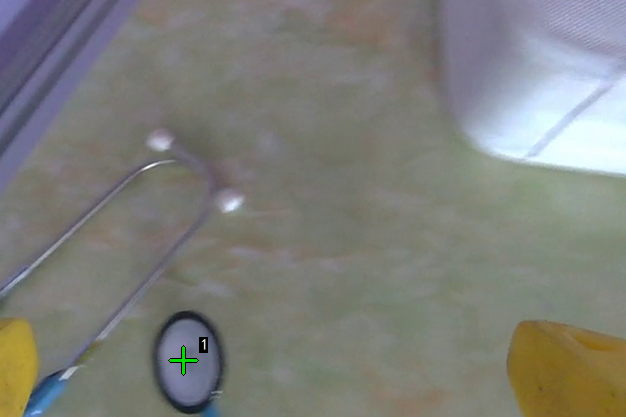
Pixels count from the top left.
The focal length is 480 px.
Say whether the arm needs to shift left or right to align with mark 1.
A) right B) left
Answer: B) left
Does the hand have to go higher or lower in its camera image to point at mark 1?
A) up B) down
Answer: B) down
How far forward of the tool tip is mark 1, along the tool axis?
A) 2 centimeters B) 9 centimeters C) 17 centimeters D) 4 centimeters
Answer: B) 9 centimeters
